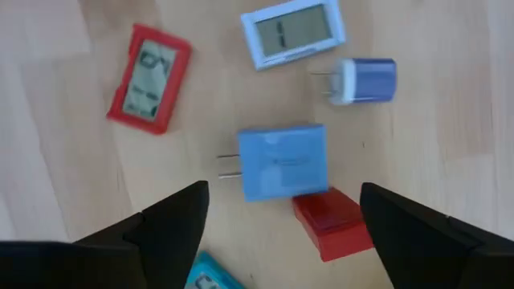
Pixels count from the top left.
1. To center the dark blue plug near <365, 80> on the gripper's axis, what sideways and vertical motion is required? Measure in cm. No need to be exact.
5 centimetres right; 4 centimetres up
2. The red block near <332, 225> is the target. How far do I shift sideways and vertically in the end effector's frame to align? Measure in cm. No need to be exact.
3 centimetres right; 3 centimetres down
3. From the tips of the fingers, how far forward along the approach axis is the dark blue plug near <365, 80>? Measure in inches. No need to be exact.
around 3 inches
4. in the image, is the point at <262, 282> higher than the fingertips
no
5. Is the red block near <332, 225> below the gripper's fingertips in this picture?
yes
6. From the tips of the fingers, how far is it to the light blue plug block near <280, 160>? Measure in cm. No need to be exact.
around 5 centimetres
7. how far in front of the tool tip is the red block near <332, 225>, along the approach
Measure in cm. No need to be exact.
around 2 centimetres
